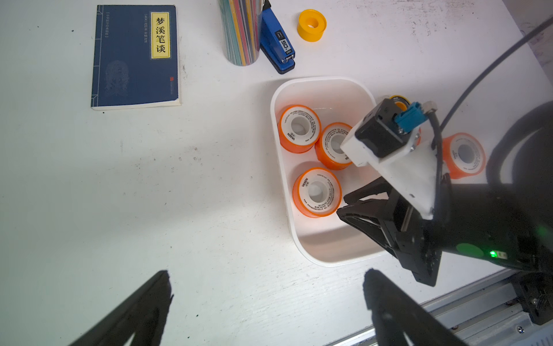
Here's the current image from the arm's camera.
> Should a stitched panorama frame go on the right or left edge to reveal more space on the orange sealing tape spool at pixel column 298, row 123's side of the gripper?
right
> Seen from the camera, would moving leftward make the gripper's sideways miss of the orange sealing tape spool worse?
yes
